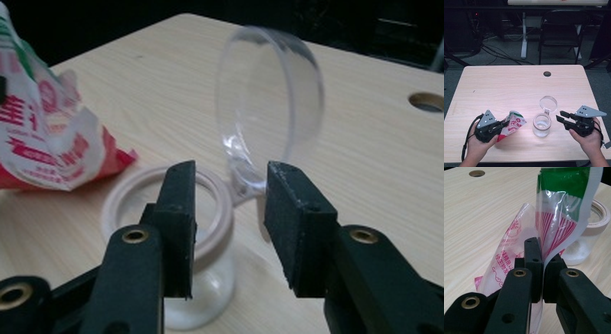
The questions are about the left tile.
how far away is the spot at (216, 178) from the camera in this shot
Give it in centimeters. It's 20.1 centimeters away.
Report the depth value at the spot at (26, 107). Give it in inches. It's 8.6 inches away.
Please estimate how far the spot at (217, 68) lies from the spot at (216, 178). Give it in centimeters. Close to 35.2 centimeters.
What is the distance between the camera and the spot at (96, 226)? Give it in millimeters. 290 millimeters from the camera.
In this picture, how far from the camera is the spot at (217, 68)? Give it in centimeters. 51.0 centimeters, roughly.
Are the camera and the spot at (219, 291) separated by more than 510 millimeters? No
